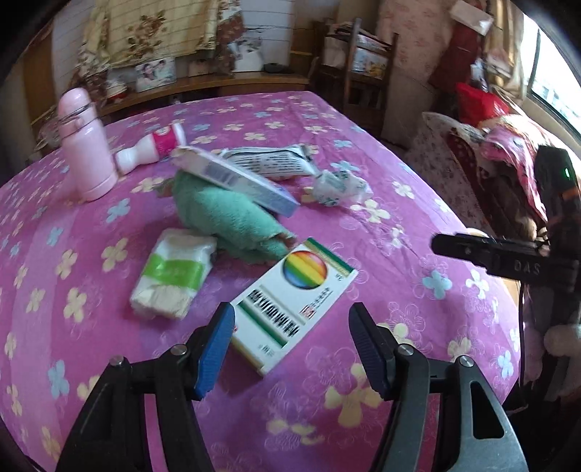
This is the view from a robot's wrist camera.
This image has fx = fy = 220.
how far is the crumpled wrapper at (339, 183) from the green cloth at (225, 214) in real life
(Unit: centimetres) About 13.5 cm
As seen in the photo, which lies farther from the camera: the blue-white long box at (236, 181) or the pink flowered table at (399, 254)? The pink flowered table
For this image, is the camera closer to the small white-pink bottle at (152, 146) or not, when compared with the green cloth at (225, 214)? No
Identify whichever of the printed wrapper at (272, 161) and the rainbow circle at (305, 270) lies farther from the camera. The printed wrapper
Which sits in front relative to the camera, the green-banded tissue pack at (170, 275) or the crumpled wrapper at (339, 183)? The green-banded tissue pack
